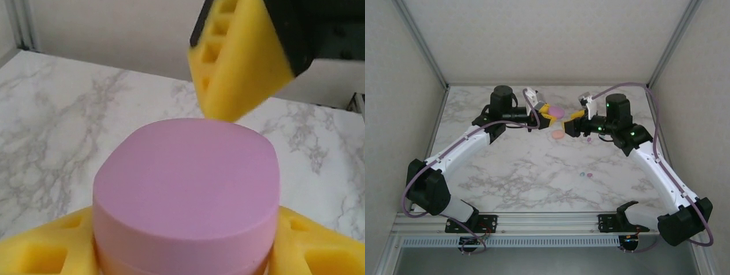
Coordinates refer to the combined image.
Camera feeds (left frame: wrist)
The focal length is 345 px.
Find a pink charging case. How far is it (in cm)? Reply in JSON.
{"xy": [185, 220], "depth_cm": 5.7}
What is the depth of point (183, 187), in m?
0.07
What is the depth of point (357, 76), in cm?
68.4
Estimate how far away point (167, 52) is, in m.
0.73
